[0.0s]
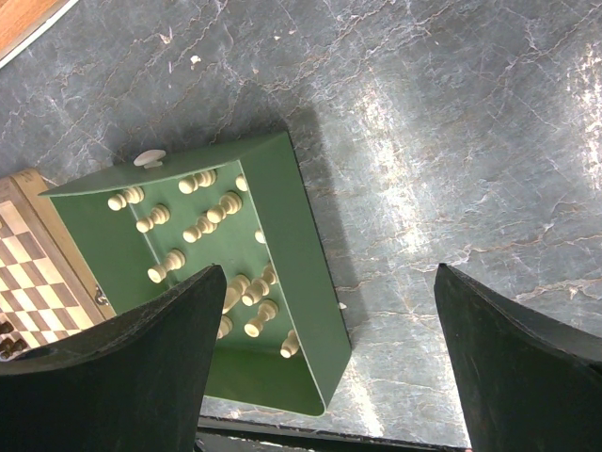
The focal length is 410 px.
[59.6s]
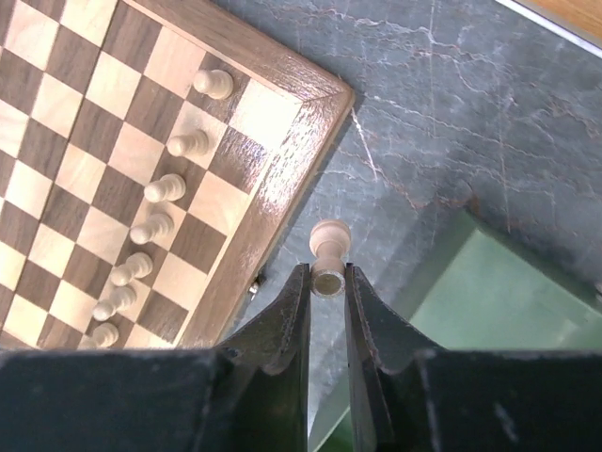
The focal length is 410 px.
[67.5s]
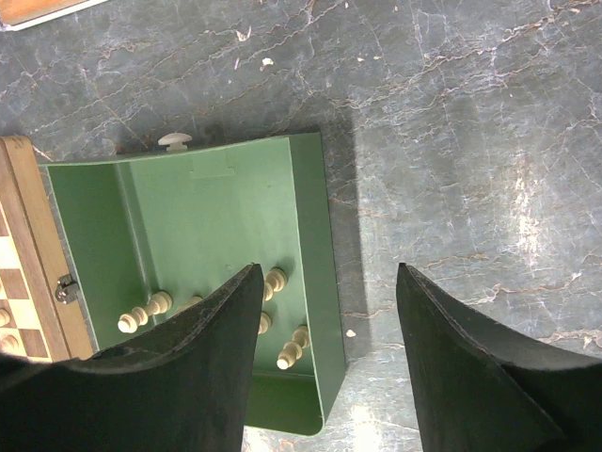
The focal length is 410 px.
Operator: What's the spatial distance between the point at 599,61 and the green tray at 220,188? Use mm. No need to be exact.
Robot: 255 mm
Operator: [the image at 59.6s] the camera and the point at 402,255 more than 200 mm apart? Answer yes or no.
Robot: yes
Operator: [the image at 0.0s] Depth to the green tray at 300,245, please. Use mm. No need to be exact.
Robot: 271 mm
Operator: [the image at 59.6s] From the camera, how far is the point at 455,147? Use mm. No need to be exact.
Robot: 241 mm
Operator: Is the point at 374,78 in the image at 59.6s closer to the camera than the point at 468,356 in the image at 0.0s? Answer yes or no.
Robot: no
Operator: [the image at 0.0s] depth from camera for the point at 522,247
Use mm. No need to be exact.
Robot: 229 mm
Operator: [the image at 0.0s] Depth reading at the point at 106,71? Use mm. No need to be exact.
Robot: 314 mm
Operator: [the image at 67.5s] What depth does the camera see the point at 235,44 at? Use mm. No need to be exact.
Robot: 282 mm
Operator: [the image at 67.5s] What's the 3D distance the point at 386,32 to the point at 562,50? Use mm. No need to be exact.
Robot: 100 mm
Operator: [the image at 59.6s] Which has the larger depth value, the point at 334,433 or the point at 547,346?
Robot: the point at 334,433
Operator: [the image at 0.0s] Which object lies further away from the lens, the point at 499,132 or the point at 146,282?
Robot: the point at 146,282
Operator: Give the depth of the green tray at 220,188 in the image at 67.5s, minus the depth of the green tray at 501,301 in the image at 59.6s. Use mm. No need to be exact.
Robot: 60 mm
